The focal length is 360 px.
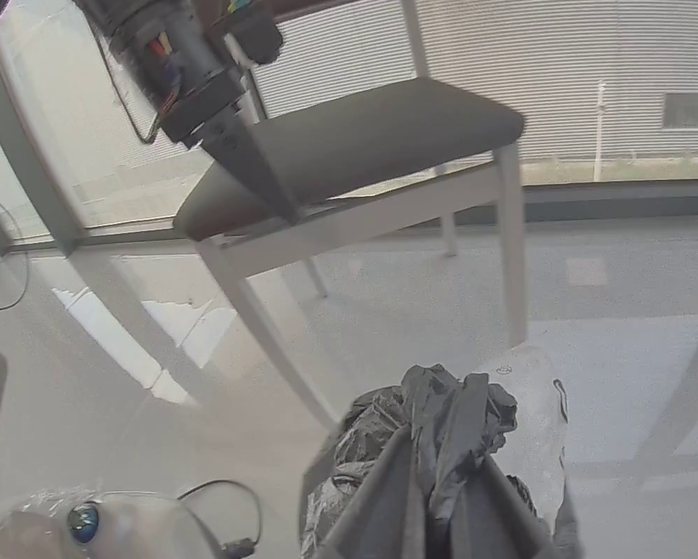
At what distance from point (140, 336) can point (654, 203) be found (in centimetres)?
143.9

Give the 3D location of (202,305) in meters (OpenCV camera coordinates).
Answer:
(-0.420, 0.078, 1.035)

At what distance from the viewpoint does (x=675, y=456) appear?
36.3 cm

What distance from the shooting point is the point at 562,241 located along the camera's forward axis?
76.9cm

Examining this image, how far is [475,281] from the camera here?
776 mm

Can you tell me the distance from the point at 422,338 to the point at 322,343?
8.62 inches

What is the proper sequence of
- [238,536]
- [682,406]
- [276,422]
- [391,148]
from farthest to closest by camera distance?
[276,422] → [238,536] → [682,406] → [391,148]

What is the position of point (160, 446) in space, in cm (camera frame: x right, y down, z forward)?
(-39.9, 34.5, 70.8)

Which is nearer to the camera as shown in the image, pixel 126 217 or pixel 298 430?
pixel 298 430

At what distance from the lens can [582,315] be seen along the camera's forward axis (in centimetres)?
60.4

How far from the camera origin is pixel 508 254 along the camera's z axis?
1.387 feet

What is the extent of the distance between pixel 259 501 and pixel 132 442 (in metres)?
0.362

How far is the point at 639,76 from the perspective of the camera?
57.1cm

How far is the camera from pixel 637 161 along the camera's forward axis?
2.305 ft

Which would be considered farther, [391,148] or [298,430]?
[298,430]

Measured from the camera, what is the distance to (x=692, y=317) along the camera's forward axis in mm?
491

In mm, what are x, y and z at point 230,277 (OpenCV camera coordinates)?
(-131, -1, 402)

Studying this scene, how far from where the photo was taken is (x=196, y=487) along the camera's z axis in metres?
0.612

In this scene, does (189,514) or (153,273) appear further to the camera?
(153,273)

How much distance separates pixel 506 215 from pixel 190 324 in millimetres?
881

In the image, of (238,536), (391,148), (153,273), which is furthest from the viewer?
(153,273)

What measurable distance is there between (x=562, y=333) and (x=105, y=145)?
1.670m

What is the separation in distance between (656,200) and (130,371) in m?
1.424
